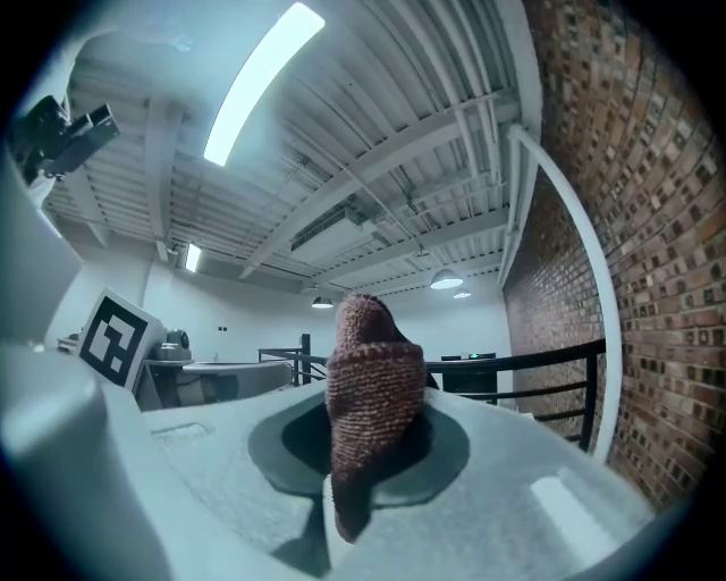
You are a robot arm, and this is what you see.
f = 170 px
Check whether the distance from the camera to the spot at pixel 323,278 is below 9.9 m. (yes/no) yes
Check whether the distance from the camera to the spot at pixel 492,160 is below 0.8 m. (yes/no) no
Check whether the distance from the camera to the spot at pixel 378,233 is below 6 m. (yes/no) yes
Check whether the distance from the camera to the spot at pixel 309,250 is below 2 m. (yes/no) no
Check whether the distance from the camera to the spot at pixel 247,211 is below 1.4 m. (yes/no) no
